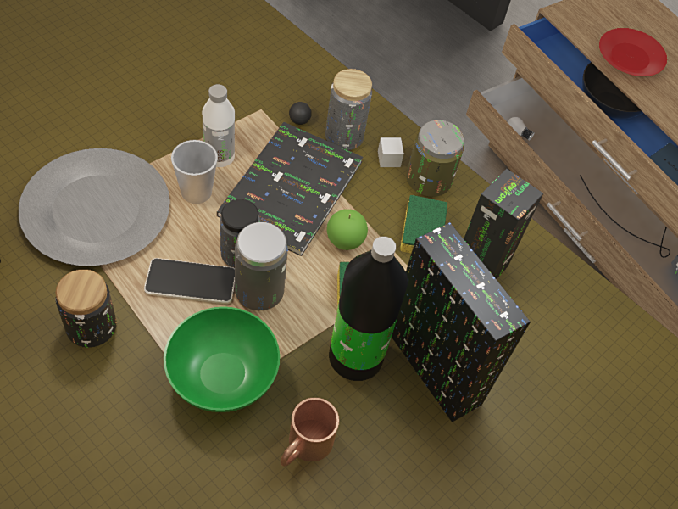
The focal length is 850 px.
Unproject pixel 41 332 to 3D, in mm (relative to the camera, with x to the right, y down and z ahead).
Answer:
(-463, 122, 1320)

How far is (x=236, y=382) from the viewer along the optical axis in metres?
1.30

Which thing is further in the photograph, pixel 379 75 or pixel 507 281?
pixel 379 75

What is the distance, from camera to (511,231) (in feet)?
4.27

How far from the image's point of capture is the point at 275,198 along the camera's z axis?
1.49 metres

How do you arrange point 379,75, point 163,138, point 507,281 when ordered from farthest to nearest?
point 379,75, point 163,138, point 507,281

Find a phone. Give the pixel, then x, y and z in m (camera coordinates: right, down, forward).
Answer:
(190,281), at (-0.244, 0.044, 1.387)

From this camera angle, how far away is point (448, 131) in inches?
58.30

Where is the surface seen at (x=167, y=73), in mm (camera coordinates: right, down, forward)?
(-336, -355, 1657)

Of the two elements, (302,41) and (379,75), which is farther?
(379,75)

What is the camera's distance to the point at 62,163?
58.60 inches

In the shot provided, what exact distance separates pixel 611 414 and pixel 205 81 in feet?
3.17

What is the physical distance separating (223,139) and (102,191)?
23.0 cm

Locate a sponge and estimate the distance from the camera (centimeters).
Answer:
[421,219], 148.2 centimeters

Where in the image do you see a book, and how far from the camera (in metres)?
(296, 183), 1.514 metres

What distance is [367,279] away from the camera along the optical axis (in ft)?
3.68

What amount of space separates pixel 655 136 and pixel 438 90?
789mm

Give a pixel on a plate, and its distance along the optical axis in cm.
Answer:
(94,207), 145.4 cm

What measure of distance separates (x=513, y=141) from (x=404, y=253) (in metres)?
0.84

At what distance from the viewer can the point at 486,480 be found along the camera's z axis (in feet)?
4.13

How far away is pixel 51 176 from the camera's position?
1472 millimetres
